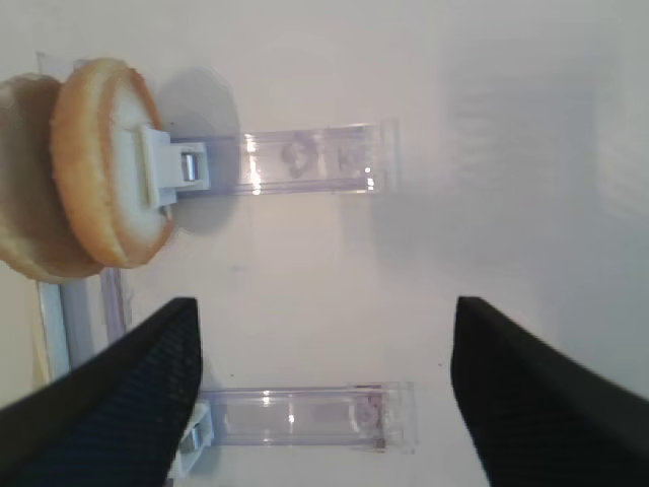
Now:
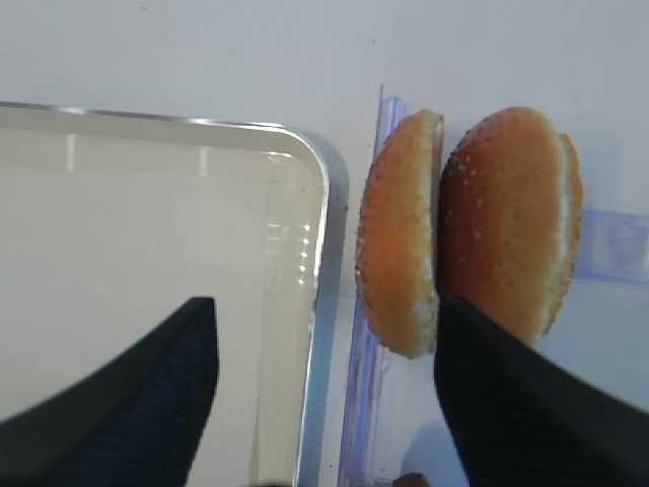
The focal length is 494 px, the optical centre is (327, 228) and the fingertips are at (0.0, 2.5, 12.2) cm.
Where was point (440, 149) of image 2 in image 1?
[41, 104]
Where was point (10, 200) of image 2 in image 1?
out of view
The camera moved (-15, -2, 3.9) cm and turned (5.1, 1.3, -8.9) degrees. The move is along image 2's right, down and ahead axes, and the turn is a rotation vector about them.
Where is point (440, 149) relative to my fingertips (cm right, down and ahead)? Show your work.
In image 1: (41, 104)
Lens distortion: small
Without the rotation = (41, 104) rotated by (-5.1, -1.3, 8.9) degrees = (52, 106)
Parallax in x = 52 − 440 = -388 px
Pixels from centre = 52 − 327 = -275 px
Depth = (focal length × move right − pixels from centre × move ahead) / parallax = (494 × (-15) − (-275) × 3.9) / (-388) = (-7410 − (-1072.5)) / (-388) = -6337.5 / (-388) = 16.3 cm
Right of the camera = (x − centre x) × depth / focal length = (440 − 327) × 16.3 / 494 = 3.7 cm
Down from the camera = (y − centre y) × depth / focal length = (149 − 228) × 16.3 / 494 = -2.6 cm
From the fingertips = (right, down, depth) − fingertips = (3.7, -2.6, 16.3) − (0.0, 2.5, 12.2) = (3.7, -5.1, 4.1) cm
Would closing now pinch that exact spot? no
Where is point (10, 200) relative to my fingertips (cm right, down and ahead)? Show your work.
In image 1: out of view, so can't triangulate
Estimated depth ≈ 27.7 cm
Right of the camera ≈ -17.6 cm
Down from the camera ≈ -1.5 cm
From the fingertips = (right, down, depth) − fingertips = (-17.6, -1.5, 27.7) − (0.0, 2.5, 12.2) = (-17.6, -4.0, 15.5) cm
Would closing now pinch that exact spot? no
